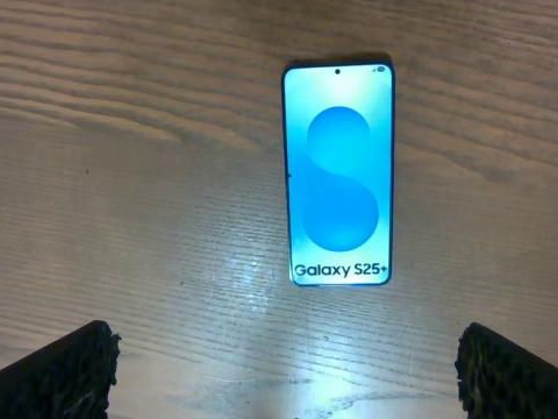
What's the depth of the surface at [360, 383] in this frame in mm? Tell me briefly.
About 311 millimetres from the camera.
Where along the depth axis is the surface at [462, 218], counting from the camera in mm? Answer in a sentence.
The camera is 276 millimetres from the surface at [462, 218].
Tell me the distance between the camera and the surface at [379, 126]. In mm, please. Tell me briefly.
Somewhere near 256 millimetres.
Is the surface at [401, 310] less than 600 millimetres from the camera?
yes
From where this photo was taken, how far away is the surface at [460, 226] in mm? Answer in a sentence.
The surface at [460, 226] sits about 277 millimetres away.
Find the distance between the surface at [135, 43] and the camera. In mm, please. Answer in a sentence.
I'd estimate 265 millimetres.
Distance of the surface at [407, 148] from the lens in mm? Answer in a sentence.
I'd say 267 millimetres.
